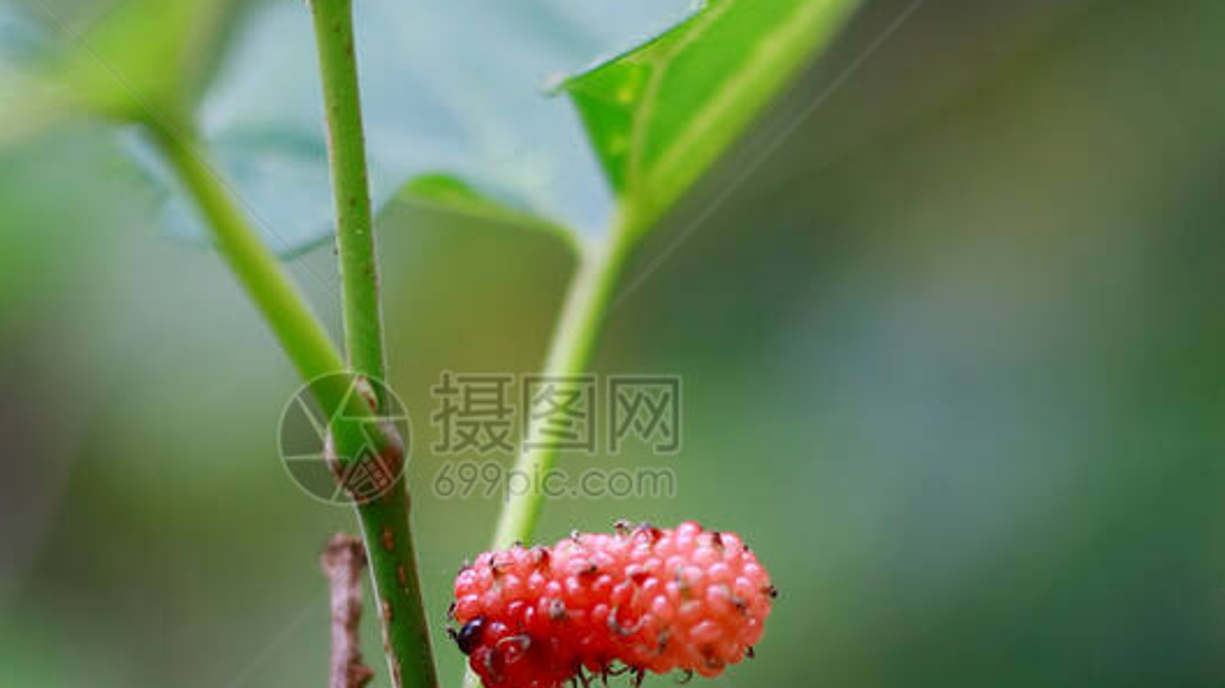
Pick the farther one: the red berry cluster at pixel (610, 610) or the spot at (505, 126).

spot at (505, 126)

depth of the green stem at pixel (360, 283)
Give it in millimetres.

168

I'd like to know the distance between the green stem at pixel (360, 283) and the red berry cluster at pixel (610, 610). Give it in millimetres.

31

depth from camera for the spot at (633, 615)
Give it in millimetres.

185

